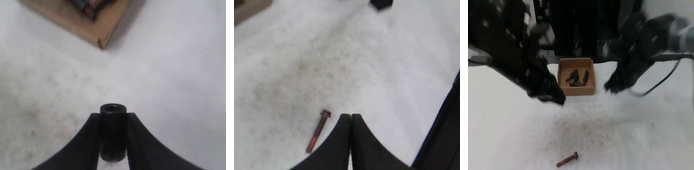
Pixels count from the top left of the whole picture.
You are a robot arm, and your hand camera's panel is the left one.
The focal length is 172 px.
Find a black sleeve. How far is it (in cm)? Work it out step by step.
Pixel: (113, 138)
Opposite edges: (113, 103), (113, 161)
Size in pixels = 161 - 103 = 58 px
Physical size ≈ 3.6 cm
Depth = focal length · physical size / size in pixels = 172 · 3.6 / 58 = 10.7 cm
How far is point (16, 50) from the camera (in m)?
0.266
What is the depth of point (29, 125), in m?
0.254
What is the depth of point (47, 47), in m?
0.264
